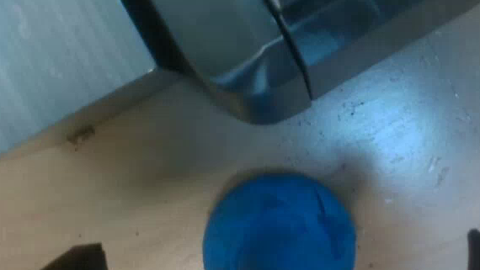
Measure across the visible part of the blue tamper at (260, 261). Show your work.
True size: about 4.8 cm
Endpoints: (204, 261), (354, 261)
Size in pixels = 354 - 204 = 150 px
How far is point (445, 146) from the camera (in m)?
0.174
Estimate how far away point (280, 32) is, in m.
0.112
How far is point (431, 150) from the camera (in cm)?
17.4
